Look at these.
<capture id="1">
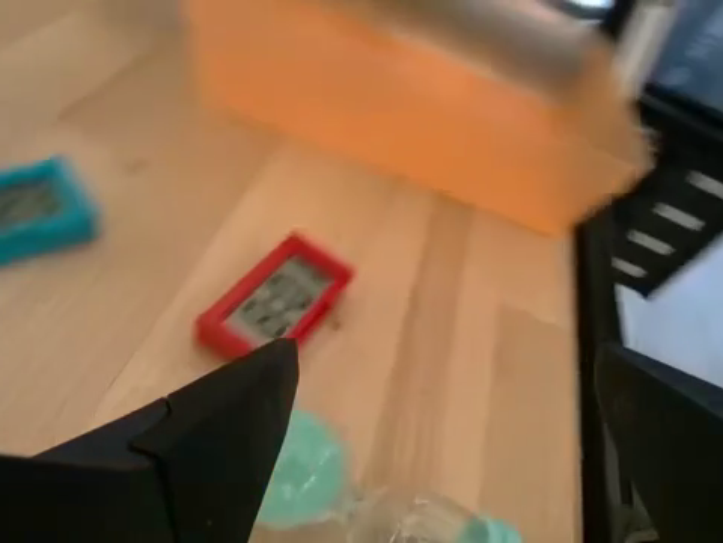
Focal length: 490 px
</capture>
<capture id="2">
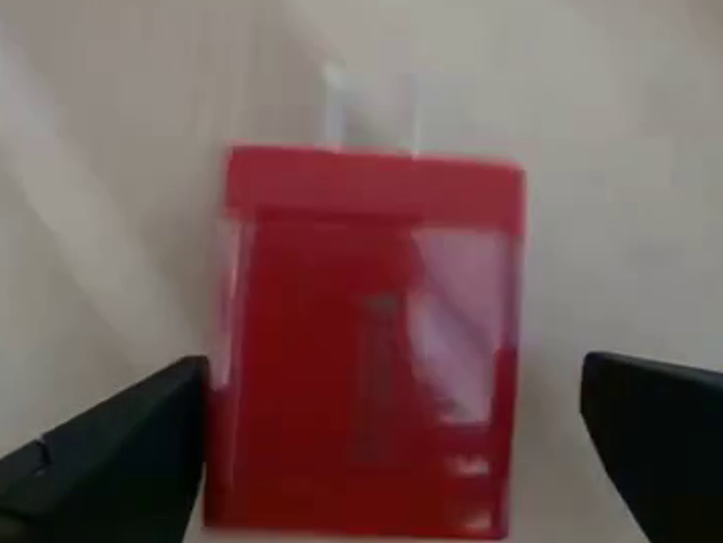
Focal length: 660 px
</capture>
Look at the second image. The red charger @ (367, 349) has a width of 1.7 inches.
